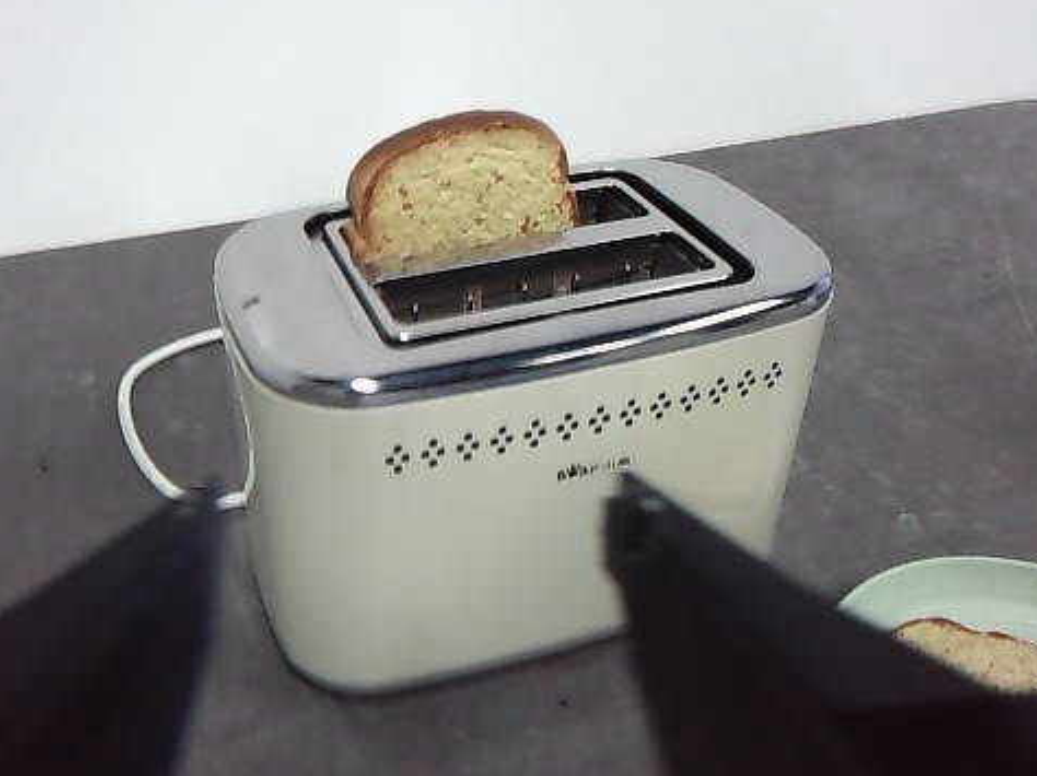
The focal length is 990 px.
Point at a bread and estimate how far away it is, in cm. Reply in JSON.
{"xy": [475, 180], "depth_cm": 42.9}
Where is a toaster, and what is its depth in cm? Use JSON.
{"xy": [447, 416], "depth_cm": 35.5}
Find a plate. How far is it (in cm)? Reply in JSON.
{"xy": [1035, 602], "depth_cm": 47.0}
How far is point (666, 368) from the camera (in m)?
0.374
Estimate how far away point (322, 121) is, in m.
0.829
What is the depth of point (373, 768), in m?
0.417
